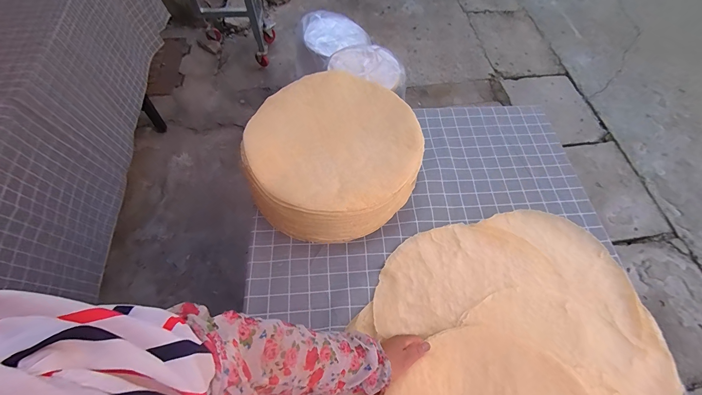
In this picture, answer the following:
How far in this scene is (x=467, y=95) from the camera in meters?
1.937

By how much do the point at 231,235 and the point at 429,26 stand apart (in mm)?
2117

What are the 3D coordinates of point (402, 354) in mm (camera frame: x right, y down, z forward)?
(84, 255, 497)

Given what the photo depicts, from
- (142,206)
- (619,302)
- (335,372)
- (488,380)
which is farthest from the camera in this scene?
(142,206)

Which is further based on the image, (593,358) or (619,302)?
(619,302)

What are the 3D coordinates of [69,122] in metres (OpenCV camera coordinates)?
(-0.878, -0.234, 0.951)

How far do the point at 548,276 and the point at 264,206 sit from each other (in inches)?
23.28

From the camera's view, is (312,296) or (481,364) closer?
(481,364)

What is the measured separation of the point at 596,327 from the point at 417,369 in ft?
1.151

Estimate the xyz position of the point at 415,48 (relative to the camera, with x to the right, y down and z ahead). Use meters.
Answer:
(0.464, -1.071, 2.197)

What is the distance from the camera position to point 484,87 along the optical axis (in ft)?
6.559

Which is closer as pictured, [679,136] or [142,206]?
[142,206]

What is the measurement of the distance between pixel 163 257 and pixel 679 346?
220.5 centimetres

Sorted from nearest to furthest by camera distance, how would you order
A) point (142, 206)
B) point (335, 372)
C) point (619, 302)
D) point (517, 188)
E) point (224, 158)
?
point (335, 372)
point (619, 302)
point (517, 188)
point (142, 206)
point (224, 158)

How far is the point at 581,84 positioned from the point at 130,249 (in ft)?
9.395

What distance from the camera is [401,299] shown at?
1.954 feet

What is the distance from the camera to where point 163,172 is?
1595mm

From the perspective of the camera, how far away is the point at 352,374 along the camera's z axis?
44.5 cm

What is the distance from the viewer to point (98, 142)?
105.8cm

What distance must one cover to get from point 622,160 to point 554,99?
1.748 ft

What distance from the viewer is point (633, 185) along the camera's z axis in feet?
5.372

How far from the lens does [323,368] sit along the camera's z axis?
0.403m

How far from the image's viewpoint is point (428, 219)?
688 millimetres
